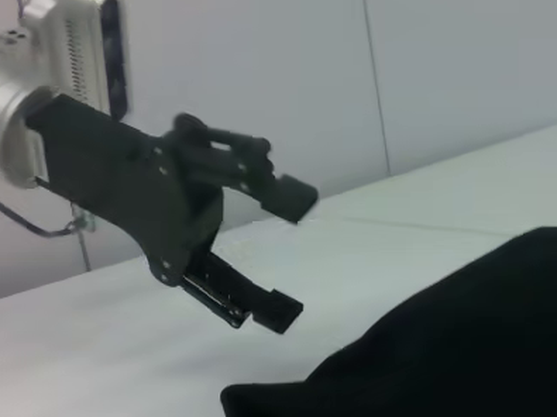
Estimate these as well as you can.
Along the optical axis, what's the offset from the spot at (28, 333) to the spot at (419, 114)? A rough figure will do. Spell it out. four hundred twenty-seven millimetres
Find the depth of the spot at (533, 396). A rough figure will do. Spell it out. three hundred seventy-two millimetres
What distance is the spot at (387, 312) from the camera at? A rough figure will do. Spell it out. five hundred thirty-four millimetres
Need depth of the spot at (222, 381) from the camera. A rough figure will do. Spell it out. four hundred seventy-six millimetres
